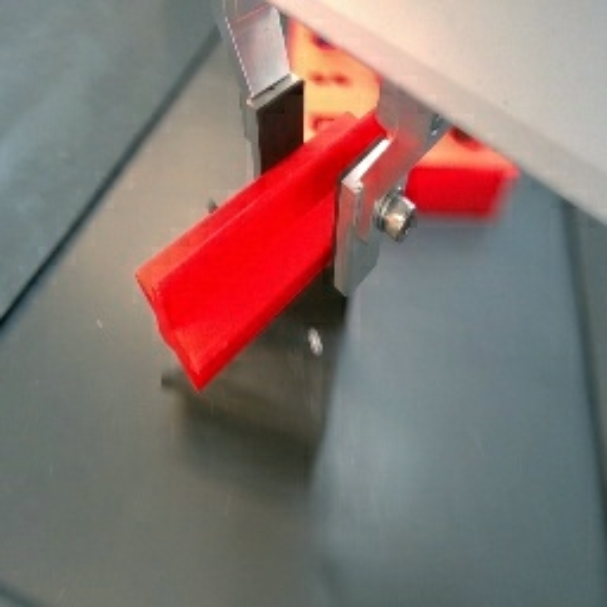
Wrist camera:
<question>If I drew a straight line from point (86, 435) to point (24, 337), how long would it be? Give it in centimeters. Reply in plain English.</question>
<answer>The distance of point (86, 435) from point (24, 337) is about 10.0 cm.</answer>
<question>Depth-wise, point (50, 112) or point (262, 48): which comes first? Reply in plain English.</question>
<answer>Of point (50, 112) and point (262, 48), the camera is closer to point (262, 48).</answer>
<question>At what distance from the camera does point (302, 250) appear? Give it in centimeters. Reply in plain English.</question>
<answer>The range from the camera to point (302, 250) is 13.6 cm.</answer>
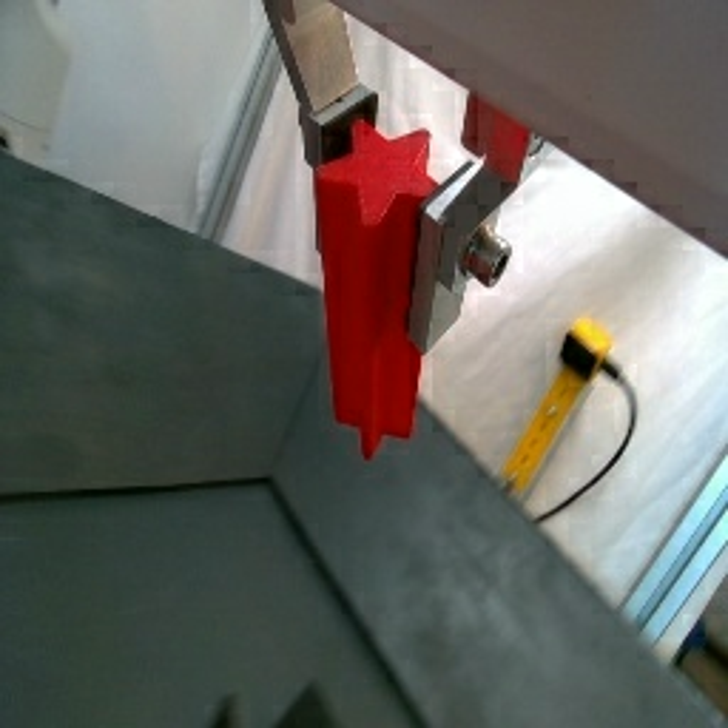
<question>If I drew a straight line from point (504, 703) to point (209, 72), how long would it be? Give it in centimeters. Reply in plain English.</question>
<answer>The distance of point (504, 703) from point (209, 72) is about 97.3 cm.</answer>
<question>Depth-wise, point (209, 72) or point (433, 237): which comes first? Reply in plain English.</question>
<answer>Of point (209, 72) and point (433, 237), the camera is closer to point (433, 237).</answer>
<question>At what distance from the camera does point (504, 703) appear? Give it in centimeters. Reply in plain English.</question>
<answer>The range from the camera to point (504, 703) is 41.2 cm.</answer>
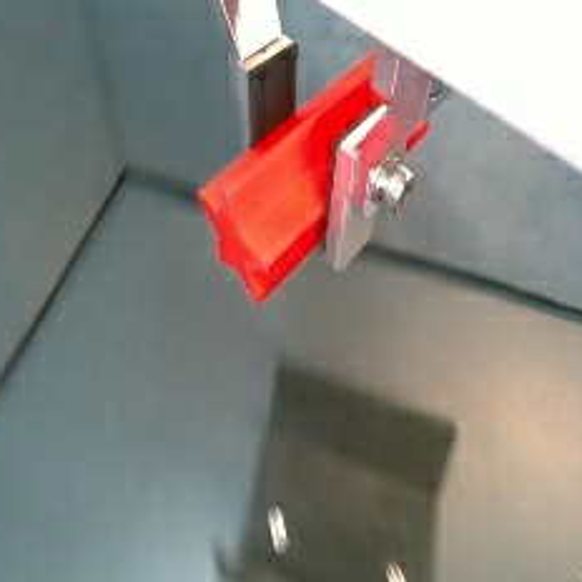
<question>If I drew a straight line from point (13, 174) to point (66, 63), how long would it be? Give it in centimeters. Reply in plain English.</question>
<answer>The distance of point (13, 174) from point (66, 63) is about 9.8 cm.</answer>
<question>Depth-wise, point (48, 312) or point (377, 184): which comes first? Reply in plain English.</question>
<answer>Of point (48, 312) and point (377, 184), the camera is closer to point (377, 184).</answer>
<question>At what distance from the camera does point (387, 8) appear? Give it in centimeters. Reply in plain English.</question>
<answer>The range from the camera to point (387, 8) is 7.7 cm.</answer>
